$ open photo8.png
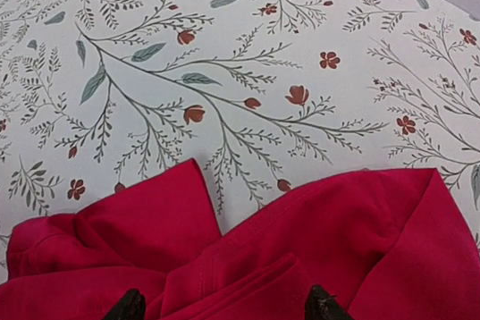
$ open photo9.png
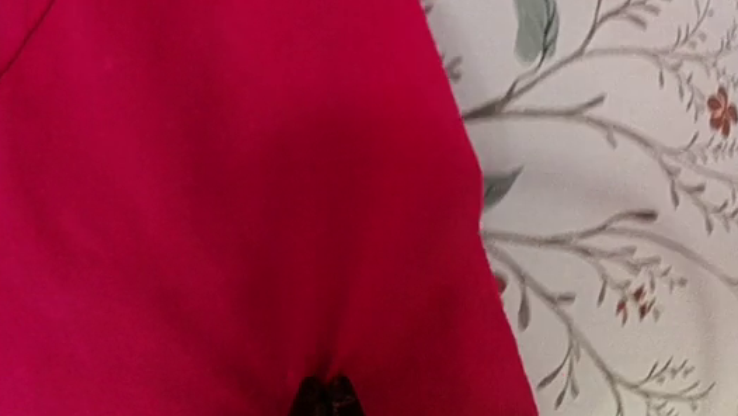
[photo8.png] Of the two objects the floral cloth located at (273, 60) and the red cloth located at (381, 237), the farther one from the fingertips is the floral cloth.
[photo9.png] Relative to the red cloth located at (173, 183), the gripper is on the right.
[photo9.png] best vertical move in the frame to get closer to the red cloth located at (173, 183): up
